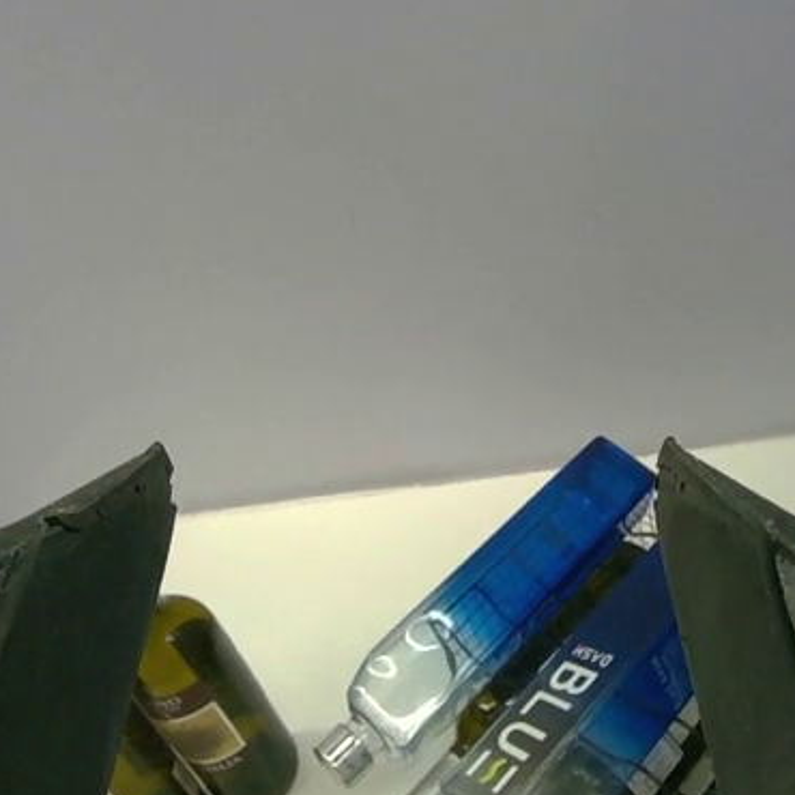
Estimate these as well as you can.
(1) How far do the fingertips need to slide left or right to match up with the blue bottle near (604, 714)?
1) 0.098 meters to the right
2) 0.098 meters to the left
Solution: 1)
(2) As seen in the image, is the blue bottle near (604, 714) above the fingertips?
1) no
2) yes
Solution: 1)
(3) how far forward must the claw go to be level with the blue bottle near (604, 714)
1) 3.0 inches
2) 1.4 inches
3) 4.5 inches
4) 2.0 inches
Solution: 1)
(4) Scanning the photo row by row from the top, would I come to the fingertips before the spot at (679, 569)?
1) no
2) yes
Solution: 2)
